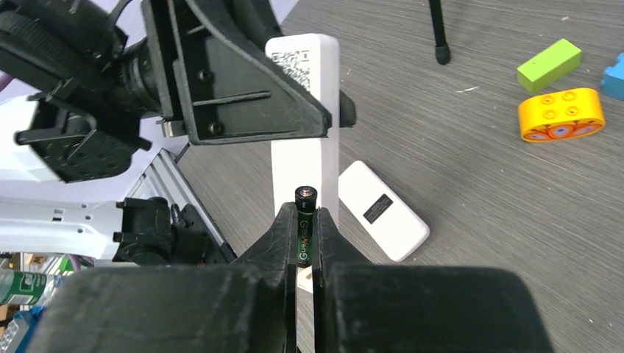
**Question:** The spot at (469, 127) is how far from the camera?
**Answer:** Approx. 369 mm.

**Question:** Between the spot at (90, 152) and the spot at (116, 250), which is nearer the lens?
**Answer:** The spot at (90, 152).

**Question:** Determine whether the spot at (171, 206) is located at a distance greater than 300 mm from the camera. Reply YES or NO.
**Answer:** YES.

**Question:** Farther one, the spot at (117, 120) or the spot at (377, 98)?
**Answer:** The spot at (377, 98).

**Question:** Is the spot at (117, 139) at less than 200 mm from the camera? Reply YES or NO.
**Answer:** NO.

